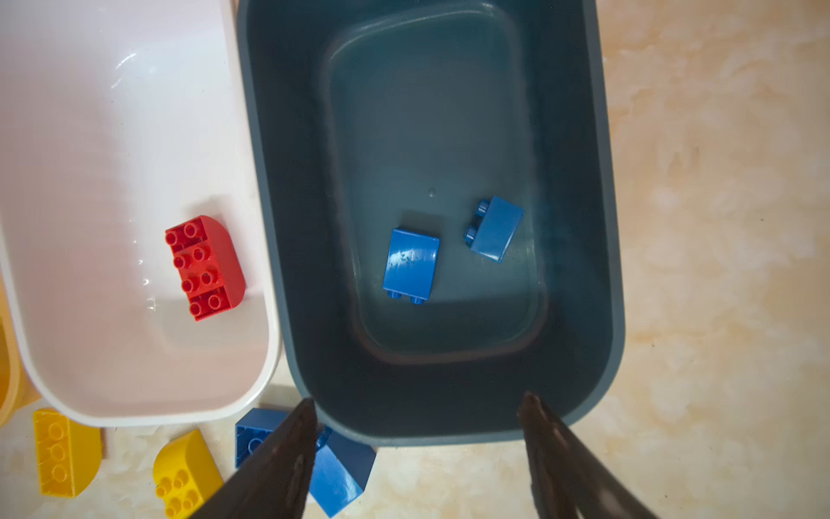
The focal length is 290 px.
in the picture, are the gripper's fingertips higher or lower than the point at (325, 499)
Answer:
higher
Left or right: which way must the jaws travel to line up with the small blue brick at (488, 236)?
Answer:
right
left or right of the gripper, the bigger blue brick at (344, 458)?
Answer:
left
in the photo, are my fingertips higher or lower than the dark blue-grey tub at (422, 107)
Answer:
lower
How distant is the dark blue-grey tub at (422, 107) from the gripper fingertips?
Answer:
about 171 millimeters
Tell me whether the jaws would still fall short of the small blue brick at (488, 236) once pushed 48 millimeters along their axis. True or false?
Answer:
true
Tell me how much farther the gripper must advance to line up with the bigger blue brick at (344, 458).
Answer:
about 52 millimeters
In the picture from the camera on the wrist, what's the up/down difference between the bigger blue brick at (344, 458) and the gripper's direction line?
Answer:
down by 117 millimeters
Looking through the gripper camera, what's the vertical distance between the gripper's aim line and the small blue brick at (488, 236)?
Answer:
up by 19 millimeters
